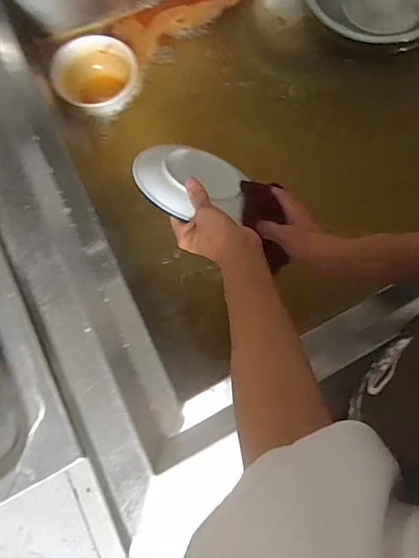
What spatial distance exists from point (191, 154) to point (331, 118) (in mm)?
259

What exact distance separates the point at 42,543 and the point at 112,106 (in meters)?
1.081

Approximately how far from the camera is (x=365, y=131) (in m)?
0.649

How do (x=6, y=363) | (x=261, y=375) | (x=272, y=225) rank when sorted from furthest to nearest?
(x=6, y=363) > (x=272, y=225) > (x=261, y=375)

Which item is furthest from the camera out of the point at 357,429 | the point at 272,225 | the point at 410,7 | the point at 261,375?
the point at 410,7

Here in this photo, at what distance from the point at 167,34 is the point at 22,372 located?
21.22 inches

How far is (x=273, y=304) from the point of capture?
15.90 inches

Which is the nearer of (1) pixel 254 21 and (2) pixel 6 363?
(2) pixel 6 363

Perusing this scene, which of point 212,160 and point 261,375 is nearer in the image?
point 261,375

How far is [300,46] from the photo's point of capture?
653mm

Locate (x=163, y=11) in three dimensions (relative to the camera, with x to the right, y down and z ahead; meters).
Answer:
(-0.078, -0.444, 0.693)

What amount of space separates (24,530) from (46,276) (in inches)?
38.62

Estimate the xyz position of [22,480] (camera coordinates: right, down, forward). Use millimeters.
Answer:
(-185, 197, 517)

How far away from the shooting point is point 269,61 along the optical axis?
2.199 feet

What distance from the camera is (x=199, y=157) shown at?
546 millimetres

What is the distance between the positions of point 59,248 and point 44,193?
69 mm

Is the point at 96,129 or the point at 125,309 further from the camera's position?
the point at 96,129

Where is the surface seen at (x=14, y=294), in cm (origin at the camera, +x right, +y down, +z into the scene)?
(-21.7, 1.2, 54.6)

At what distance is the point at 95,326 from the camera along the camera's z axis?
48.9 cm

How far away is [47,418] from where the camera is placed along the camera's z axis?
0.528m

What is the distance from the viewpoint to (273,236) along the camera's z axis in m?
0.484

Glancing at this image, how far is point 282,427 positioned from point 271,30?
618mm

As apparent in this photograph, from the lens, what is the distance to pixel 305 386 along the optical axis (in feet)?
1.227
